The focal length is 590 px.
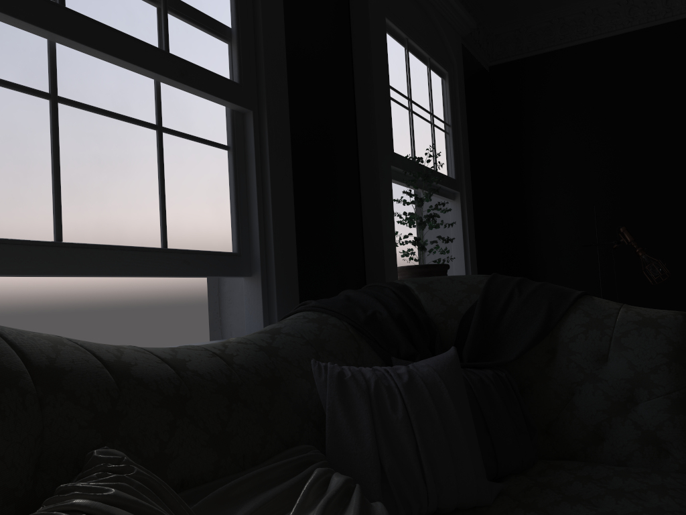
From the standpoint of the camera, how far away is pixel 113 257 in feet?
6.41

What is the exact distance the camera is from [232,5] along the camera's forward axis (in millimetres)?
2549

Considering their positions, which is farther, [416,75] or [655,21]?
[655,21]

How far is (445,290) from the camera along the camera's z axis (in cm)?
239

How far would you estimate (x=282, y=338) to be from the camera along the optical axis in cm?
187

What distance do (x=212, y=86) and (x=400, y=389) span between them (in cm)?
144

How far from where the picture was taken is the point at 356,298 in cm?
226

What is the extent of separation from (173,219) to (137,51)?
1.97ft

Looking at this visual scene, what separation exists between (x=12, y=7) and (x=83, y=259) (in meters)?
0.74

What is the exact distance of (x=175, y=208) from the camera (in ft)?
7.38

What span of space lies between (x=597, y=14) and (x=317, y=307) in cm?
536

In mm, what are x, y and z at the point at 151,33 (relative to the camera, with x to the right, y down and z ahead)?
(-689, -850, 2140)

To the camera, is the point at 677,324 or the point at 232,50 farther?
the point at 232,50

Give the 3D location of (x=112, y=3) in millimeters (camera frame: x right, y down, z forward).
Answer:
(-775, -891, 1995)

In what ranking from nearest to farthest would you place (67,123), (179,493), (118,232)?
(179,493) → (67,123) → (118,232)

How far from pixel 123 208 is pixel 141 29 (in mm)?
641

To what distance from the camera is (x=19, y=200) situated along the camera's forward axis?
1719 millimetres

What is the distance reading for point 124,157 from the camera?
206cm

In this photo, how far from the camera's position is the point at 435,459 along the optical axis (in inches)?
63.5

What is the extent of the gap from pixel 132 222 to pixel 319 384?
2.99 ft

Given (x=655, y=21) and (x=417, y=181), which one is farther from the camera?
(x=655, y=21)

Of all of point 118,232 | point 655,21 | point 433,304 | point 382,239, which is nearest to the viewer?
point 118,232

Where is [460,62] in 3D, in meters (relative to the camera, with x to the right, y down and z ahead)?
(1.03, -1.80, 5.18)
